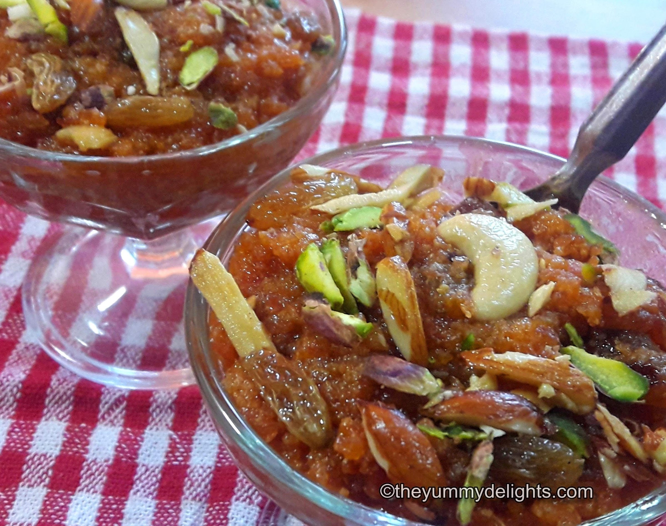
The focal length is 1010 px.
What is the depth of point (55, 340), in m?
0.228
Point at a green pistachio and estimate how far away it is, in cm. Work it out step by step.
Position in the image: (610, 375)
Edge pixels: (561, 348), (645, 395)
Span in pixels = √((645 - 561)² + (395 - 348)²) = 96 px
Real span ≈ 1.5 cm
Distance = focal length × real span / span in pixels = 1010 × 1.5 / 96 = 15.8 cm
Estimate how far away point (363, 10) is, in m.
0.329
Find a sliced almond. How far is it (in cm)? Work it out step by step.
Position in the image: (389, 195)
Edge pixels: (312, 208), (443, 172)
Span in pixels = √((443 - 312)² + (208 - 172)²) = 136 px
Real span ≈ 2.6 cm
Distance = focal length × real span / span in pixels = 1010 × 2.6 / 136 = 19.3 cm
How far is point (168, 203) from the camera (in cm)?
20.5
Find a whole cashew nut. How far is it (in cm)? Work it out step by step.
Position in the image: (494, 261)
Edge pixels: (468, 214), (519, 309)
Span in pixels = √((519 - 468)² + (309 - 214)²) = 108 px
Real span ≈ 1.9 cm
Distance = focal length × real span / span in pixels = 1010 × 1.9 / 108 = 17.8 cm
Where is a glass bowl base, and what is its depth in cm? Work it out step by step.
Position in the image: (115, 306)
Edge pixels: (24, 281), (181, 324)
Span in pixels = √((181 - 24)² + (324 - 281)²) = 163 px
Real span ≈ 3.9 cm
Distance = focal length × real span / span in pixels = 1010 × 3.9 / 163 = 24.2 cm
